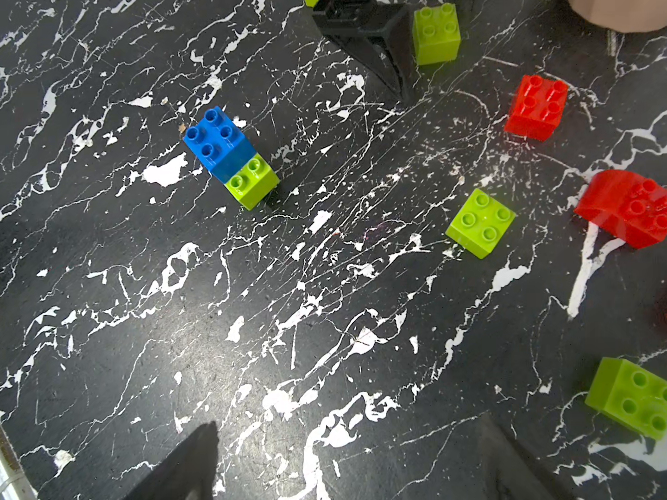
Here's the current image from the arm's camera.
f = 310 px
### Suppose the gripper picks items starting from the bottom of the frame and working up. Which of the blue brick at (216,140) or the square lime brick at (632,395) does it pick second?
the blue brick

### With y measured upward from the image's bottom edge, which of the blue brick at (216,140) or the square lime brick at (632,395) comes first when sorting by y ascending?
the square lime brick

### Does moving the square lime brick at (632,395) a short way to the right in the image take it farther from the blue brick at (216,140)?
yes

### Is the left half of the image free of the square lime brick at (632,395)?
yes

